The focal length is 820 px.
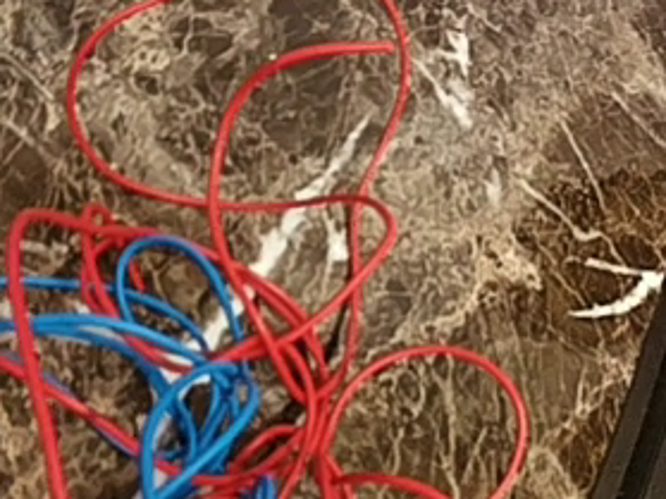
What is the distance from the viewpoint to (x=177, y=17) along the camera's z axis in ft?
0.725

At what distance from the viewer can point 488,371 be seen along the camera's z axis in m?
0.221

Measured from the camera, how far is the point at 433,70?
26.6 cm

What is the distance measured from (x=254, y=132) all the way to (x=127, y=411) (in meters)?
0.085

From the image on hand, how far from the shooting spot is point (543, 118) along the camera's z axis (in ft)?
0.935

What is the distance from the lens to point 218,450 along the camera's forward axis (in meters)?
0.166

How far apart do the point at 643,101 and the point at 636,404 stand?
142 mm

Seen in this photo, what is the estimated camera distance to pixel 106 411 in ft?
0.539

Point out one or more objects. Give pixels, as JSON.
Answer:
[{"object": "cables", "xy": [182, 409]}]

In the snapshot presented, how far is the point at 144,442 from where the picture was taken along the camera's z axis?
152mm

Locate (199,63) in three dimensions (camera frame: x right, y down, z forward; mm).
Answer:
(-36, -51, 217)

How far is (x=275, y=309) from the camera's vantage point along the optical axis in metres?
0.195

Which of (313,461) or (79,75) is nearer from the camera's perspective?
(313,461)

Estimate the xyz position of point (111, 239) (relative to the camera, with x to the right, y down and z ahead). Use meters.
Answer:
(-0.050, -0.002, 0.180)

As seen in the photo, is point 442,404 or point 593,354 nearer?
point 442,404

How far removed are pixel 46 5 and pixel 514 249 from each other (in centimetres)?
15.3

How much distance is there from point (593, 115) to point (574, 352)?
0.346 ft

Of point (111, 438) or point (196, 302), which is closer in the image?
point (111, 438)
